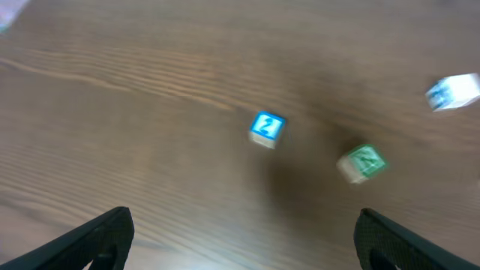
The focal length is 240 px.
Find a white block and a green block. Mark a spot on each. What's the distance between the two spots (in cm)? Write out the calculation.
White block: pixel (454, 91), depth: about 27.5 cm
Green block: pixel (362, 163), depth: about 25.4 cm
Offset in the image plane: about 14.0 cm
Depth offset = 27.5 - 25.4 = 2.1 cm
Straight-line distance = sqrt(offset in the image plane^2 + depth offset^2) = sqrt(14.0^2 + 2.1^2) = 14.2 cm
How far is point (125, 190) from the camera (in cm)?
29.5
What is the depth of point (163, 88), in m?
0.348
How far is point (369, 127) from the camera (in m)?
0.299
